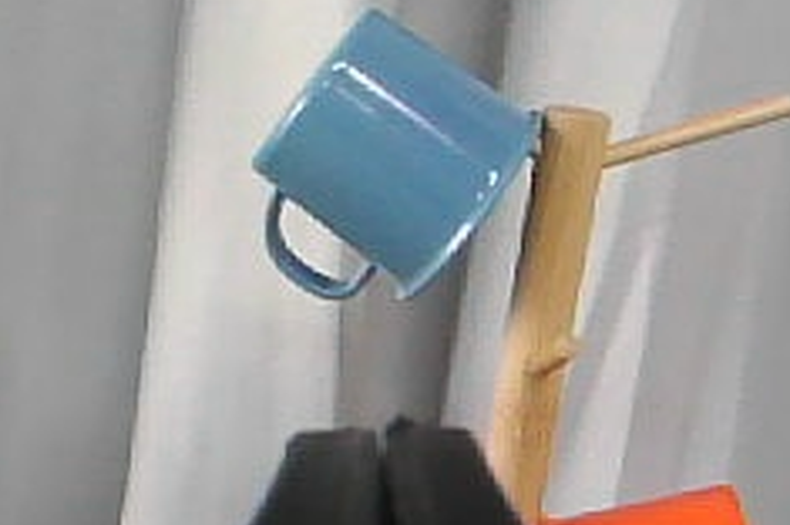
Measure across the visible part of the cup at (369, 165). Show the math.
Real span ~ 6.8 cm
Opposite edges: (289, 107), (466, 235)
Apparent span = sqrt((466 - 289)**2 + (235 - 107)**2) = 218 px
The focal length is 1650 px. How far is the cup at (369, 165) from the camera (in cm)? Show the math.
Depth = focal length * real span / apparent span = 1650 * 6.8 / 218 = 51.5 cm
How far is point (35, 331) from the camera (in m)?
0.736
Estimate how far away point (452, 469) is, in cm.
10.3
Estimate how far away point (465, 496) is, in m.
0.099
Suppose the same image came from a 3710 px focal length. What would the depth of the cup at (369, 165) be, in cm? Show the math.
Depth = focal length * real span / apparent span = 3710 * 6.8 / 218 = 115.7 cm
